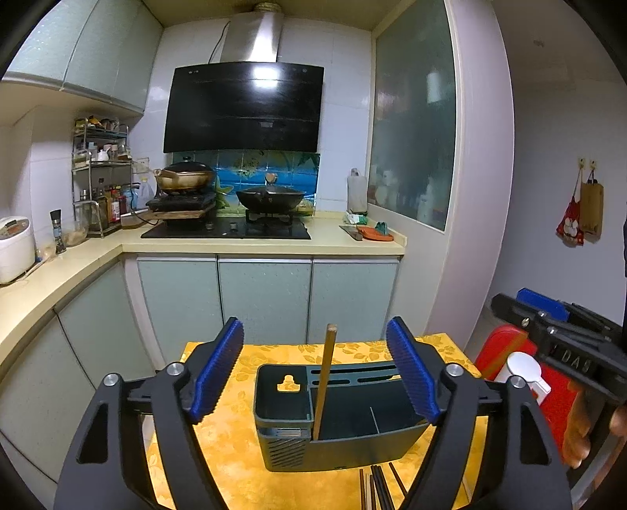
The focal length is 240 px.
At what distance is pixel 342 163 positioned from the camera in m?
1.35

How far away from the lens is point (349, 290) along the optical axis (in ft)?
3.30

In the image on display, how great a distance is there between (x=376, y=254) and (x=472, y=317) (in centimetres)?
51.3

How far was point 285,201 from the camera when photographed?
39.82 inches

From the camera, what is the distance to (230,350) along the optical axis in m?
0.10

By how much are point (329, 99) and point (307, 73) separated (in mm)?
234

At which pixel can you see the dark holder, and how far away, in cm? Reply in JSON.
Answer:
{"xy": [337, 439], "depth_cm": 20.6}

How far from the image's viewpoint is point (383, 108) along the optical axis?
111.3 centimetres

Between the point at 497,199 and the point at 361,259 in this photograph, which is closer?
the point at 497,199

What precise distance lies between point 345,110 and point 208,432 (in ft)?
5.09

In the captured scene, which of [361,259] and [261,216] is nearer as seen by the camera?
[361,259]

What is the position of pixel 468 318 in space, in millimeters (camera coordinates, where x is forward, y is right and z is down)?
(841, 651, 240)

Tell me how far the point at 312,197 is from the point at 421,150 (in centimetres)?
72.3

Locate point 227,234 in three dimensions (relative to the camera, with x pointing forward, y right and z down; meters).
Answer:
(0.922, -0.340, -0.104)

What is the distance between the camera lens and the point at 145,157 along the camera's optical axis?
43.44 inches

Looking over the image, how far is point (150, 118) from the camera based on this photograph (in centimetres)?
102.2

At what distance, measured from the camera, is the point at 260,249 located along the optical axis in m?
0.87

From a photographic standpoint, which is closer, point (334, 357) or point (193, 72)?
point (334, 357)
